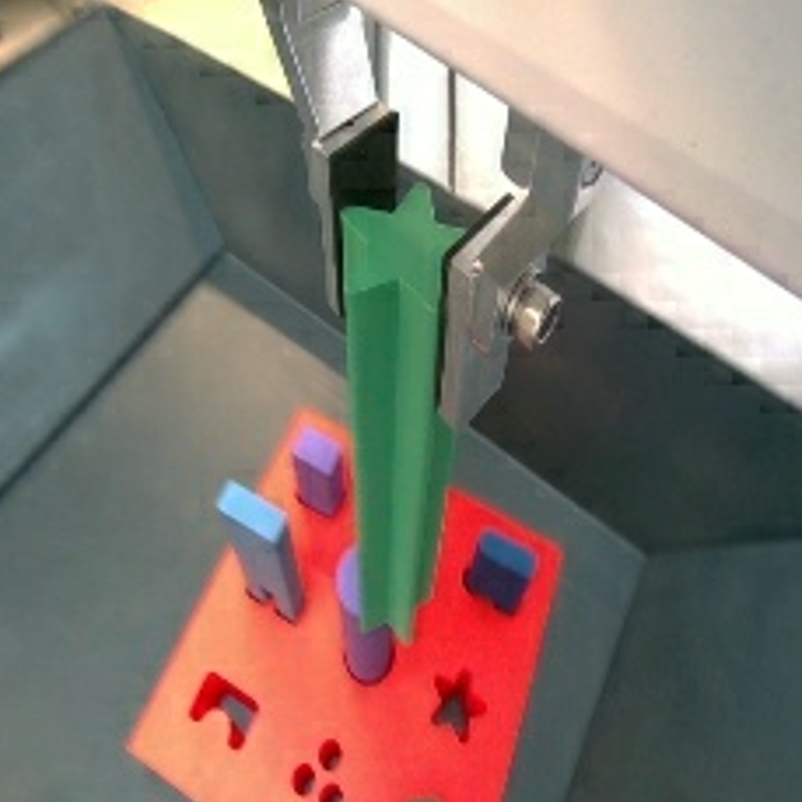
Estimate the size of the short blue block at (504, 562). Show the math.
Physical size ≈ 4.1 cm
Edges: (488, 596), (514, 542)
Size in pixels = √((514 - 488)² + (596 - 542)²) = 60 px
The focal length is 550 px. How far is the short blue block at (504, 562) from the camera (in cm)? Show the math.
Depth = focal length · physical size / size in pixels = 550 · 4.1 / 60 = 37.6 cm
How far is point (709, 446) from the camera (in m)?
0.391
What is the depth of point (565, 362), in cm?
43.0
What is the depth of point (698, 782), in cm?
33.6
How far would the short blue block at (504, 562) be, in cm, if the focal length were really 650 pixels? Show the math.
Depth = focal length · physical size / size in pixels = 650 · 4.1 / 60 = 44.4 cm
